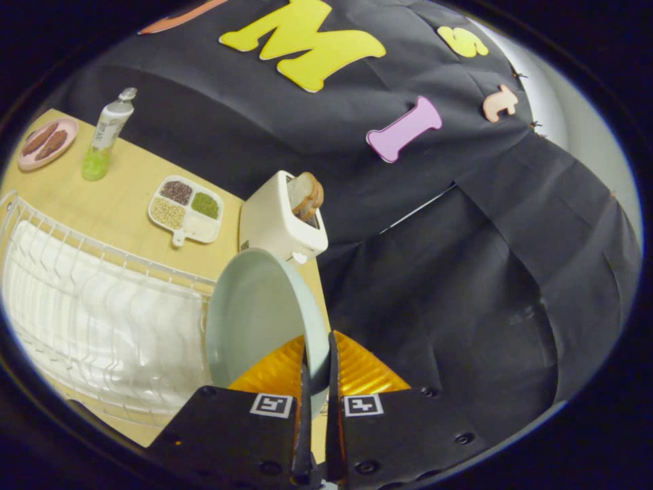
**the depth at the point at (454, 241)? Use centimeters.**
around 74.8 cm

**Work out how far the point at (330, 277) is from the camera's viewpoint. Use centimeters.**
around 103.6 cm

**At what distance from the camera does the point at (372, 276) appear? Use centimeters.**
around 90.5 cm

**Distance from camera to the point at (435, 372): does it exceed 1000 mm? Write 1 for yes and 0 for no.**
0

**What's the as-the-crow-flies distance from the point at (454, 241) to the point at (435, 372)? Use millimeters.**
around 566 mm

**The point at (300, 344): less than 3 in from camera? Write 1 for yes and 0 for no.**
0

